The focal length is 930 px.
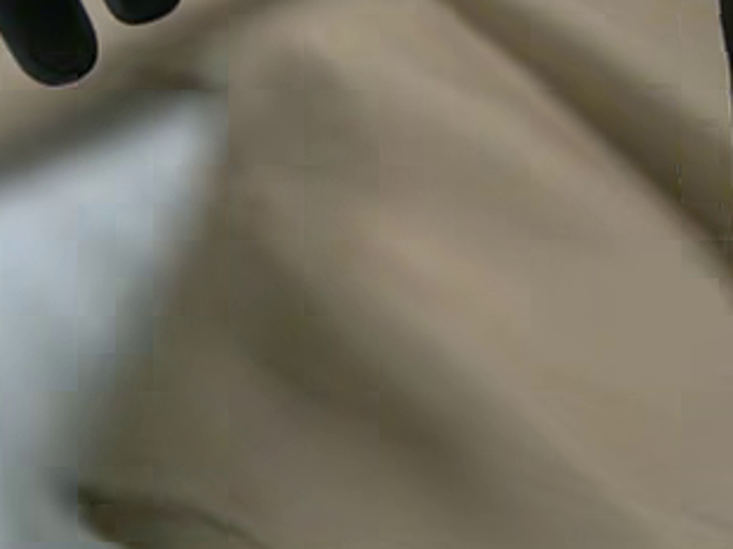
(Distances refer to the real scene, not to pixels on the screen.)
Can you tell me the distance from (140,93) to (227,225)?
2.44 inches

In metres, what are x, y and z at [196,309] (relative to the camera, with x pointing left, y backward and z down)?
(0.044, -0.243, 0.009)

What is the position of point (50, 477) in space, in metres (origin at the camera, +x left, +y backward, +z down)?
(0.072, -0.216, 0.046)

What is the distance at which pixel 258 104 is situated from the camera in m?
0.274

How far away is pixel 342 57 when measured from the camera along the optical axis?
0.924ft

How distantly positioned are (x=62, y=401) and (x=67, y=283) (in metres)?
0.033

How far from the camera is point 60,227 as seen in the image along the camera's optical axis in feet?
0.825

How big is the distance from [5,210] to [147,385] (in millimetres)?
71

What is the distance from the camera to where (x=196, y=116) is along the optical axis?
27.4 centimetres

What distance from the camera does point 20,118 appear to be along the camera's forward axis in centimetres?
28.3

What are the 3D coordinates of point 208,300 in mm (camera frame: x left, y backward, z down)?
(41, -244, 6)

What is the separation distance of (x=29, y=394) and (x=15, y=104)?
0.361ft

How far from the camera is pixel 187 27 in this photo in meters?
0.301

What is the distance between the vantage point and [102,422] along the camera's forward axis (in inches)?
8.82

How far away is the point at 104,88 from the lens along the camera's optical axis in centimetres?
28.7

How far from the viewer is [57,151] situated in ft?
0.889
